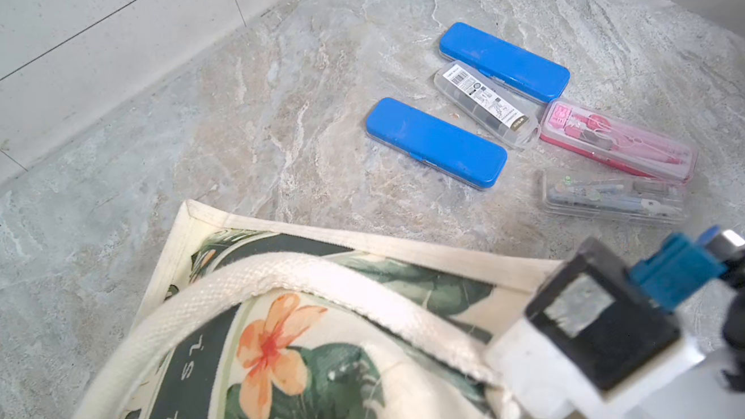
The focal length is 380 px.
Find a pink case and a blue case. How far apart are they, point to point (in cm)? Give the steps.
Pink case: at (579, 129), depth ≈ 41.3 cm
Blue case: at (454, 151), depth ≈ 41.1 cm
Difference in the image plane ≈ 13.8 cm
Depth difference = 41.3 − 41.1 = 0.2 cm
Distance = √(difference in the image plane² + depth difference²) = √(13.8² + 0.2²) = 13.8 cm
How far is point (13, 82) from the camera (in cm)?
40.1
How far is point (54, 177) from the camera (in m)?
0.428
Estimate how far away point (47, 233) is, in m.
0.399
